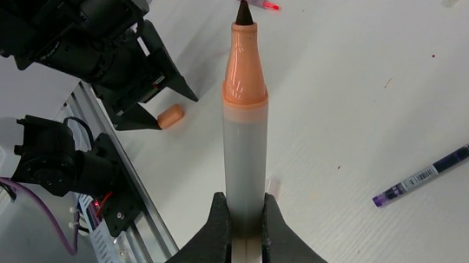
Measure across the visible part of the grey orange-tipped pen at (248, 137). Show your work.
True size ≈ 1.3 cm
Endpoints: (223, 137), (266, 137)
Size in pixels = 266 - 223 = 43 px
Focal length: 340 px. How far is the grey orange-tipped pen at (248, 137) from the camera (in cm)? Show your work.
Depth = focal length · true size / size in pixels = 340 · 1.3 / 43 = 10.3 cm
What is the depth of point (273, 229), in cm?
10.4
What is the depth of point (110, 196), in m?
0.519
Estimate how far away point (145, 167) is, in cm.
51.4
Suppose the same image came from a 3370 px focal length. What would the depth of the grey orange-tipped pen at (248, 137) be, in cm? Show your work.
Depth = focal length · true size / size in pixels = 3370 · 1.3 / 43 = 101.9 cm
